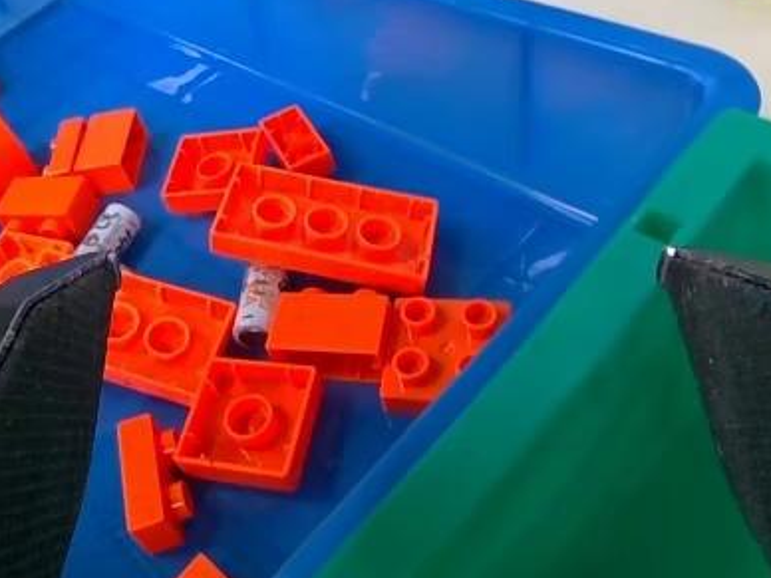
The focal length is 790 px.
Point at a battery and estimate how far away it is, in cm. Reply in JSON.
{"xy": [265, 283], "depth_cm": 21.6}
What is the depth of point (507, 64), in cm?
20.6
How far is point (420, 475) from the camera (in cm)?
11.5
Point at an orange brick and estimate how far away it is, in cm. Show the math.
Position in the image: (114, 144)
Edge pixels: (83, 143), (141, 157)
Span in the image = sqrt((141 - 83)**2 + (157 - 143)**2) = 60 px
Real span ~ 2.1 cm
Depth = focal length * real span / span in the image = 790 * 2.1 / 60 = 27.6 cm
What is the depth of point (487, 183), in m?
0.23
